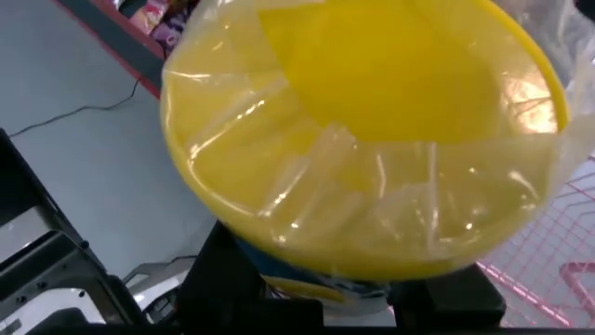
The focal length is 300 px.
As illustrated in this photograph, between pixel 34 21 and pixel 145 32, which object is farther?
pixel 34 21

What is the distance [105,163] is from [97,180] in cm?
8.2

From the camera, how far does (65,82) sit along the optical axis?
1.56m

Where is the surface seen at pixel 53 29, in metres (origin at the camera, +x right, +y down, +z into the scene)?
(-1.353, -0.780, 1.712)

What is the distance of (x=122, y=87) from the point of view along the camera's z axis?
150.6 centimetres

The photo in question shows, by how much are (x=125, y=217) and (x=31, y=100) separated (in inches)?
33.92

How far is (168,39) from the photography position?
0.94 meters

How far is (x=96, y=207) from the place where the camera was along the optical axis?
4.322 feet

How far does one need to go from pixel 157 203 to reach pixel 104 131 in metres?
0.49

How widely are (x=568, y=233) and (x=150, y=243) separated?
127.7cm

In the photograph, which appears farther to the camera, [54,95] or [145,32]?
[54,95]

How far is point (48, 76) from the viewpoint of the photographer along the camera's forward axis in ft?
5.20

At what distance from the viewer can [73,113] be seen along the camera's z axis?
1.51 metres

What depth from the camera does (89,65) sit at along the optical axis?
1.58 metres

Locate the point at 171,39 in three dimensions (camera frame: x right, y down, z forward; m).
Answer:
(-0.380, -0.396, 0.938)

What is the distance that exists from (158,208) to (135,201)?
119 mm

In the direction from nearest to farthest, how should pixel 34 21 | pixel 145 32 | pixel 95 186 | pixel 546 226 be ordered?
1. pixel 546 226
2. pixel 145 32
3. pixel 95 186
4. pixel 34 21

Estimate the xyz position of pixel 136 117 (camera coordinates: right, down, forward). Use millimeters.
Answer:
(-754, -241, 1449)

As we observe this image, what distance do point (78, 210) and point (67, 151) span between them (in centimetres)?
31.5

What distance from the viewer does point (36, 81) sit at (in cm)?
157.7

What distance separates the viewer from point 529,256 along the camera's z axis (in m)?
0.55

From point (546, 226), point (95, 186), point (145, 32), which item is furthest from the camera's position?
point (95, 186)
